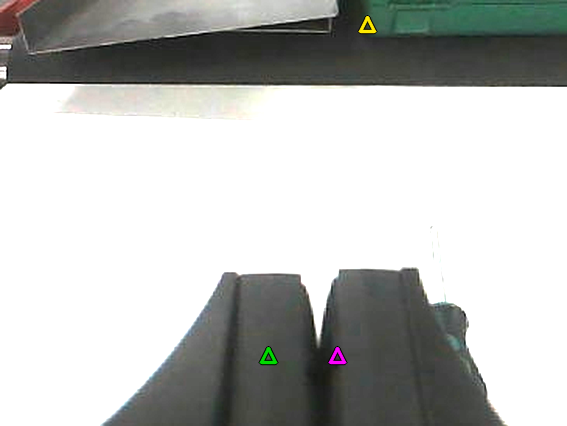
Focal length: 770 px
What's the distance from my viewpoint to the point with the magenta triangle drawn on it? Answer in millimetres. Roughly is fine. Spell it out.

Ninety-six millimetres.

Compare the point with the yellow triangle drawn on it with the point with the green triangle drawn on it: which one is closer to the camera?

The point with the green triangle drawn on it.

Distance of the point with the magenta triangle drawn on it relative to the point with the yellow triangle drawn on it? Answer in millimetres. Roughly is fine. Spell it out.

Seven hundred sixteen millimetres.

